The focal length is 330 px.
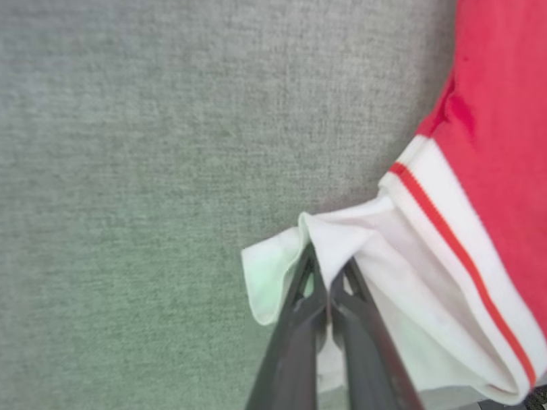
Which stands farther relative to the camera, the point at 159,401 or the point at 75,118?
the point at 159,401

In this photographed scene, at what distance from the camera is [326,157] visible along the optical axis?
0.310 feet

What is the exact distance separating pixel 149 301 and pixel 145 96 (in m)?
0.06

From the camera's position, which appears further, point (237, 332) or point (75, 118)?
point (237, 332)

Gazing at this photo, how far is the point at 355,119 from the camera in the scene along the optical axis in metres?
0.09

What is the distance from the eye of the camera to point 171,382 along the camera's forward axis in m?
0.11

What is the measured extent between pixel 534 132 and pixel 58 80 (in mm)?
138

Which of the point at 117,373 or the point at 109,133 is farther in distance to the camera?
the point at 117,373

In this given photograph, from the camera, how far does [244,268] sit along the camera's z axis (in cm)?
10.0

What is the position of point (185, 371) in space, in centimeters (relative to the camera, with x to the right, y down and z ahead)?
(-2.8, 5.4, 11.2)

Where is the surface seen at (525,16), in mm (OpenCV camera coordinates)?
(77, -59, 88)

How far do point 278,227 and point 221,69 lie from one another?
0.150 feet

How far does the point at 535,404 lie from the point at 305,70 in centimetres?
56.0

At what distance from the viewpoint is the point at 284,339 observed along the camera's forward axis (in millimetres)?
66

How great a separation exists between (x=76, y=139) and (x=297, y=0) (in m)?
0.07

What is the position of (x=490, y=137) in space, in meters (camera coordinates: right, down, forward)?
(0.067, -0.021, 0.093)

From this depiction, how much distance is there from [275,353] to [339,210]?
48 mm

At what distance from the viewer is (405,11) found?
86 mm

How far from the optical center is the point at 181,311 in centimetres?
10.4

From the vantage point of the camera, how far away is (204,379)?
11.3 centimetres

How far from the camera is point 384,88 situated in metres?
0.09
